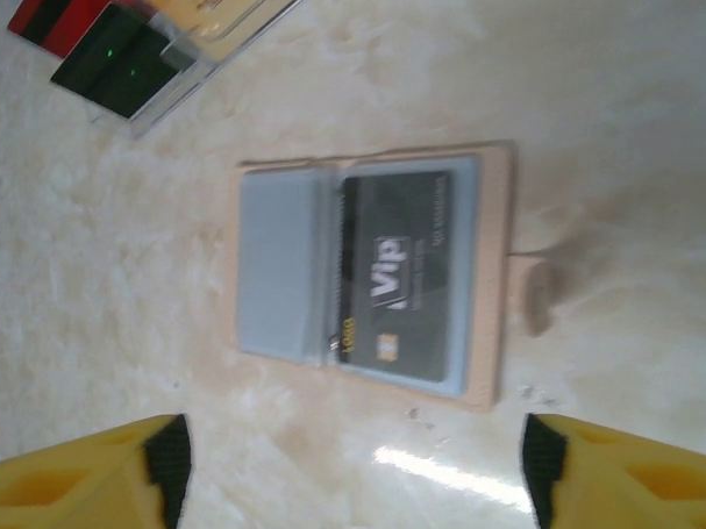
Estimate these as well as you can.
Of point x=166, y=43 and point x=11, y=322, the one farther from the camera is point x=11, y=322.
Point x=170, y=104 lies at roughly 307 mm from the camera.
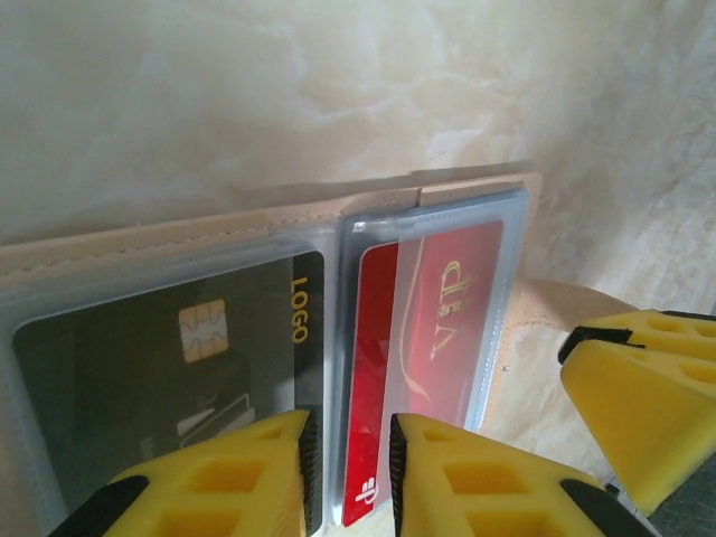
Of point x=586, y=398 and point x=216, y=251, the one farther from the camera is point x=586, y=398.
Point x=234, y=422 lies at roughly 91 mm from the camera.
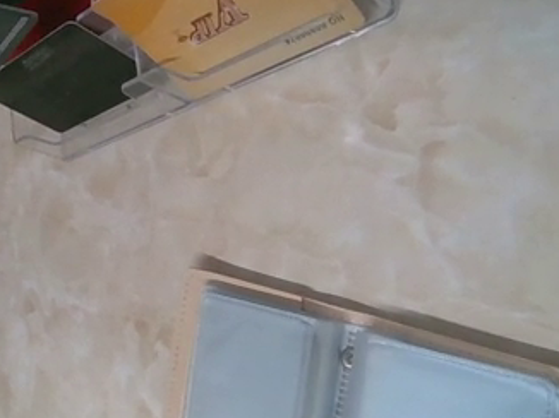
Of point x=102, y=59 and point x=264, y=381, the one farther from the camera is point x=102, y=59.
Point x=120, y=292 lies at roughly 311 mm from the camera.
